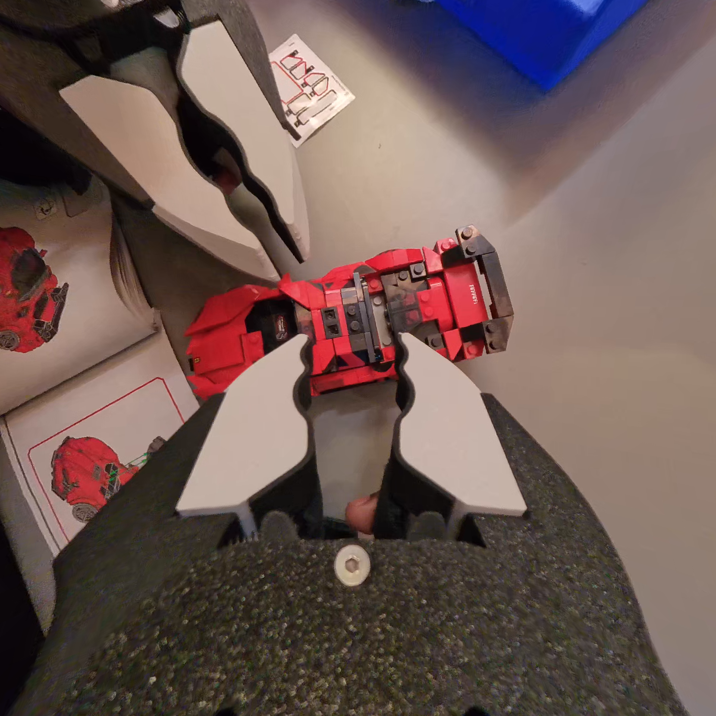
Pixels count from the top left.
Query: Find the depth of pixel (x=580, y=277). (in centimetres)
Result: 18.4 centimetres.
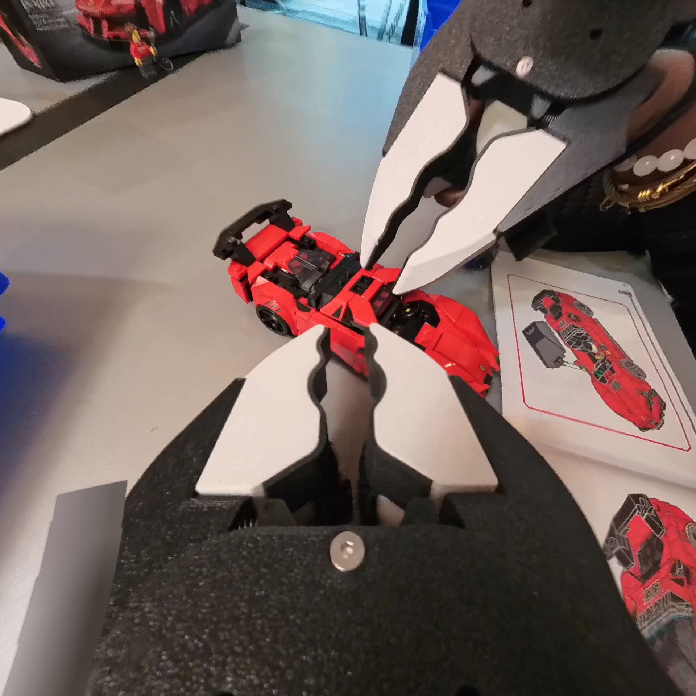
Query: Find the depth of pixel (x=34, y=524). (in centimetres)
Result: 12.5 centimetres.
